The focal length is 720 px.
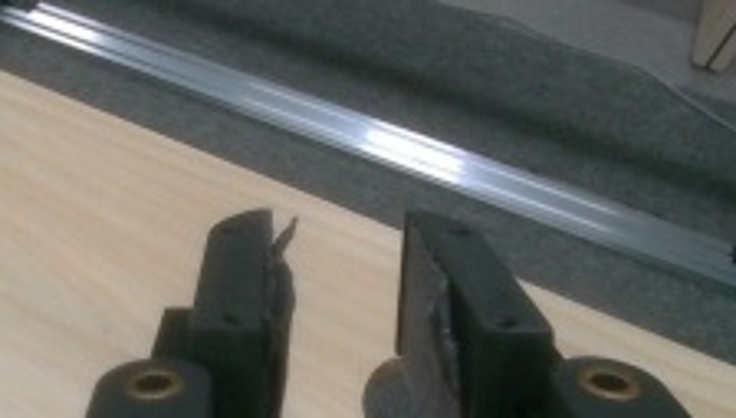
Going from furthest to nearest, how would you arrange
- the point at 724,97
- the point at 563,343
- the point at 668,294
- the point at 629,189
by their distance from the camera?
the point at 724,97, the point at 629,189, the point at 668,294, the point at 563,343

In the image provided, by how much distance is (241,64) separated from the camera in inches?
51.30

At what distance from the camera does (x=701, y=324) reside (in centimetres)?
113.3

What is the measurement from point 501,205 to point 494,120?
0.631 feet

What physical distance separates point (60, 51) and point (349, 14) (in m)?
0.56

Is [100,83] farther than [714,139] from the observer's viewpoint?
No

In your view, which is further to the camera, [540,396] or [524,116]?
[524,116]

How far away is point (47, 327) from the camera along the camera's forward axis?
0.31 meters

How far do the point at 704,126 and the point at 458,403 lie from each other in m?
1.43

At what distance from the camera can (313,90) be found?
128.9 centimetres

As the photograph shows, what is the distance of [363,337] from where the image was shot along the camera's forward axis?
33.1 centimetres

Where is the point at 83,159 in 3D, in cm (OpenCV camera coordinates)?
(-15.3, -2.7, 36.7)

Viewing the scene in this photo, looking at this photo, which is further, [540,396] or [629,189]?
[629,189]

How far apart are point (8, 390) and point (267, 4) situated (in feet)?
4.00

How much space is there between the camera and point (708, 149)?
4.394 ft

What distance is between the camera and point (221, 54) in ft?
4.30

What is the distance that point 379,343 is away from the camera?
0.33 meters

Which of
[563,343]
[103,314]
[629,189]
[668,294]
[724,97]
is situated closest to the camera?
[103,314]

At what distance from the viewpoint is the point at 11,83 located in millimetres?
392

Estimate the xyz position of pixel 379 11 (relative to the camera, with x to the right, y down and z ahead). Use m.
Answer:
(0.017, -0.391, 1.440)

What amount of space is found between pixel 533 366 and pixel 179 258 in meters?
0.28

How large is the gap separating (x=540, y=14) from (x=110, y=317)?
4.419 feet

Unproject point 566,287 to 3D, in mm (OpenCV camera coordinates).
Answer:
(295, 120, 1131)
